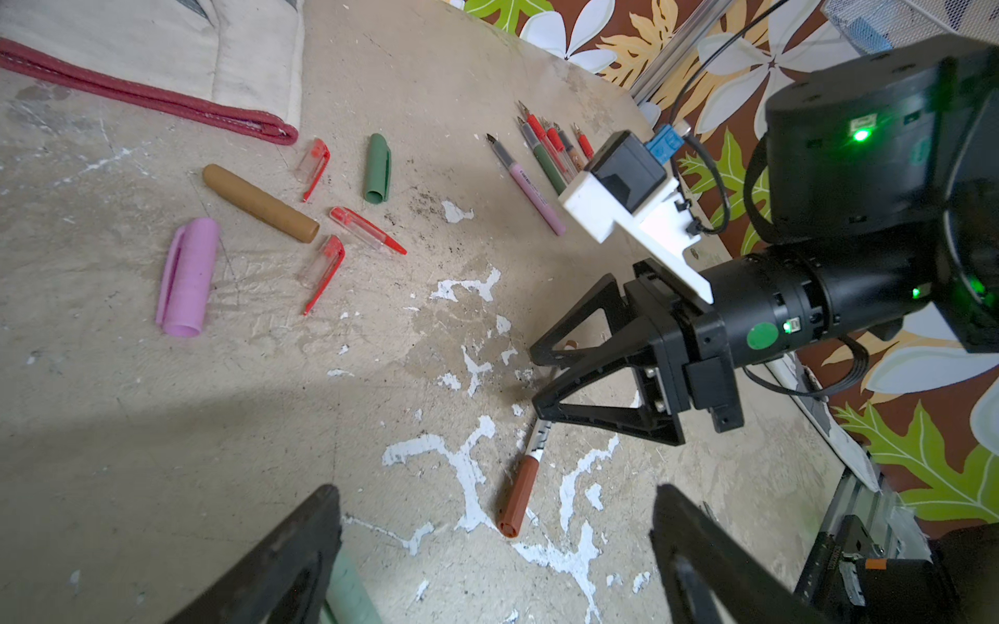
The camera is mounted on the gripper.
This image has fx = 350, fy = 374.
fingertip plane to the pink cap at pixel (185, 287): 0.084 metres
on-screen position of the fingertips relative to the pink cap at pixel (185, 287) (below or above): Below
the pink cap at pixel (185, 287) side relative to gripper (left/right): Left
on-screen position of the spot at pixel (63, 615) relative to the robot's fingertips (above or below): Below
